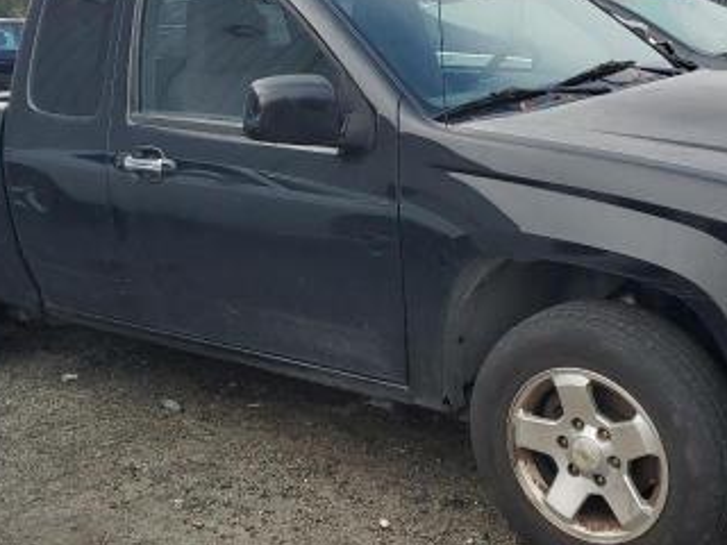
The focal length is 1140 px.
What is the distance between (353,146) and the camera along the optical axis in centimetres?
337

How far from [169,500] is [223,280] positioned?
0.75m

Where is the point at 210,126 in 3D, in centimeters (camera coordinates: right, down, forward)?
(-51, -49, 383)

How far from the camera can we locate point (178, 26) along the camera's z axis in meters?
4.01

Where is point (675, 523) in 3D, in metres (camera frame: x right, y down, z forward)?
(0.80, 0.64, 2.86)

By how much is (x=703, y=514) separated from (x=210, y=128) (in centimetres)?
202

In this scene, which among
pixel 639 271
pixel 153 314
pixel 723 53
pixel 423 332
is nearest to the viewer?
pixel 639 271

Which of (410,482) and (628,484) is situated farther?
(410,482)

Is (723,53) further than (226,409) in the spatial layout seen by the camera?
Yes

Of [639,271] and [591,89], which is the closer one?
[639,271]

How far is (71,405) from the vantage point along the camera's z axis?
4.78 metres

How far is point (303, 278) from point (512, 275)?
717 millimetres

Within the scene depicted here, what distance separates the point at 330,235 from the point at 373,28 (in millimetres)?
666

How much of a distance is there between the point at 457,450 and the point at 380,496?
44 centimetres

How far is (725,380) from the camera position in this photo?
2830 millimetres

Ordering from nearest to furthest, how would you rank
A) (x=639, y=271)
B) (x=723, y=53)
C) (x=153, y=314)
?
(x=639, y=271) < (x=153, y=314) < (x=723, y=53)

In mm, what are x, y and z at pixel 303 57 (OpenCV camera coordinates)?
(-188, -676, 3589)

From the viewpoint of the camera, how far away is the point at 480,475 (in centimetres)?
352

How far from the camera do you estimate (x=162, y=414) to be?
459 cm

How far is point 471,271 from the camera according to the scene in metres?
3.19

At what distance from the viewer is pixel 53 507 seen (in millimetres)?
3866

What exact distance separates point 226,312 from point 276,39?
92 cm

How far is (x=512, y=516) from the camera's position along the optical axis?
322cm
